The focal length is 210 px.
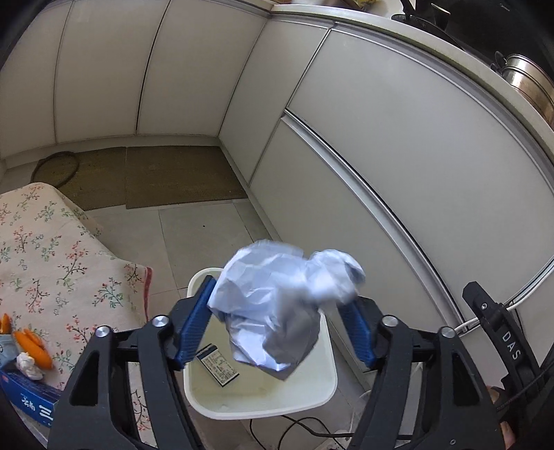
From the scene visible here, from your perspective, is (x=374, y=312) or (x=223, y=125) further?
(x=223, y=125)

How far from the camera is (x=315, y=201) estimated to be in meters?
0.53

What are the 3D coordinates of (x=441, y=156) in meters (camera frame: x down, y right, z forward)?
(-0.123, 0.287, 0.274)

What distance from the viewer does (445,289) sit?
287 mm

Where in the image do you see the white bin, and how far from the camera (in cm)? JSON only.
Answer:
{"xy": [325, 388], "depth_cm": 25.4}

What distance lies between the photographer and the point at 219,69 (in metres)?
0.66

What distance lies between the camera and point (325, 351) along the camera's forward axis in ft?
0.95

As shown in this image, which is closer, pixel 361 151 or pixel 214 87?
pixel 361 151

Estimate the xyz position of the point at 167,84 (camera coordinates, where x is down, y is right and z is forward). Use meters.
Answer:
(-0.547, -0.423, 0.606)

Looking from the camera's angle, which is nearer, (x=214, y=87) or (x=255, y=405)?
(x=255, y=405)

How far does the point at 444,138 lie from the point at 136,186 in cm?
89.2

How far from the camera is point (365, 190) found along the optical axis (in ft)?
1.36

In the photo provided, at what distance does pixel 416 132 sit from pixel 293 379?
0.53m

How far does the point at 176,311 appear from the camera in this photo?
8.1 cm

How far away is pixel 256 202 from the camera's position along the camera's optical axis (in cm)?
77.9

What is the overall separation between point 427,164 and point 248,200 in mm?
678

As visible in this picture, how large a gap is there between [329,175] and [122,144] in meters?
0.87

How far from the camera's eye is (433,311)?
0.31 metres
